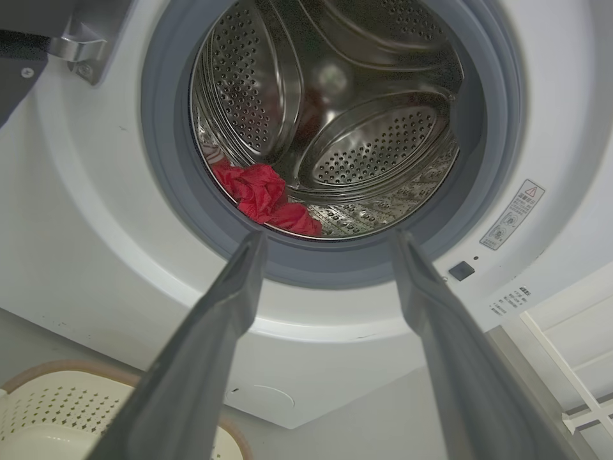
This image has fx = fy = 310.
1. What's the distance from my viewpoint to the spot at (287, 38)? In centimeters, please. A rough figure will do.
56 centimeters.
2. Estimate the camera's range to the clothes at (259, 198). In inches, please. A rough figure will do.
17 inches.
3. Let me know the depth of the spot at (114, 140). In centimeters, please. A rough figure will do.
30 centimeters.
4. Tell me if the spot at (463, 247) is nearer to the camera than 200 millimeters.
No.
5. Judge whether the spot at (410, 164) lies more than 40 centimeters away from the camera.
Yes.
